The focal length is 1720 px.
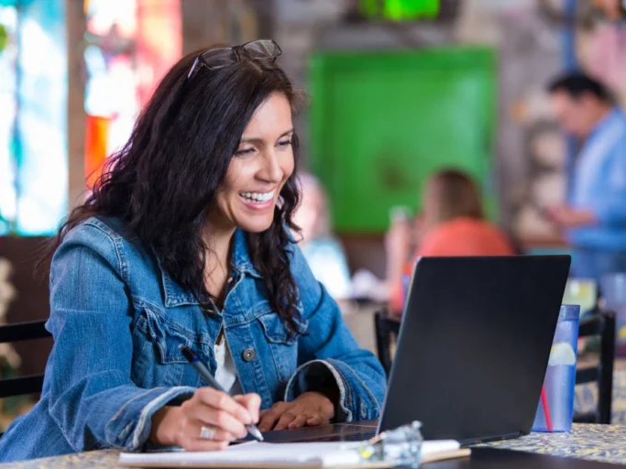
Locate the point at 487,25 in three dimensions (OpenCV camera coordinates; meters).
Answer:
(1.25, -1.50, 12.37)

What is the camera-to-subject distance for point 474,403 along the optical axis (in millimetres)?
2088

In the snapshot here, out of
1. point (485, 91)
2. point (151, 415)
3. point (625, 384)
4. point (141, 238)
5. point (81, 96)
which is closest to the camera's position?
point (151, 415)

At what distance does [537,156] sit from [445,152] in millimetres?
787

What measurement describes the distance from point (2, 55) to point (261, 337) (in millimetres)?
4750

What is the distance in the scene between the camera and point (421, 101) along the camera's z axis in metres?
12.8

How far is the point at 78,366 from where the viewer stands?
2.30m

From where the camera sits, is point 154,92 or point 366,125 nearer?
point 154,92

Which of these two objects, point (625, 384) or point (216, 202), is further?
point (625, 384)

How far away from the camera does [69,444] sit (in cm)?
243

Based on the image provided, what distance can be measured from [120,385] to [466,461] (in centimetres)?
55

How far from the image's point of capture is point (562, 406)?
236cm

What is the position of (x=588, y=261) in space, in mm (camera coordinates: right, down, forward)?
(1522, 149, 9499)

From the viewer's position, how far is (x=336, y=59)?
12900 millimetres

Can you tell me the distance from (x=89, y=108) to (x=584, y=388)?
16.5 feet

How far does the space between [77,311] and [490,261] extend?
2.12 feet

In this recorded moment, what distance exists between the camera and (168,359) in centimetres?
259

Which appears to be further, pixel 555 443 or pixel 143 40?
pixel 143 40

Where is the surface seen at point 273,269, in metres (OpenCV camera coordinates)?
(-0.07, 0.06, 2.93)

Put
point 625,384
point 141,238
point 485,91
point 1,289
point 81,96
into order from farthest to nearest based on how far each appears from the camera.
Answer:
point 485,91 → point 81,96 → point 1,289 → point 625,384 → point 141,238

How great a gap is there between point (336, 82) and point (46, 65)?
17.6ft

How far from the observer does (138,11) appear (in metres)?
9.57

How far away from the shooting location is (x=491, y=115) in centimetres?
1237
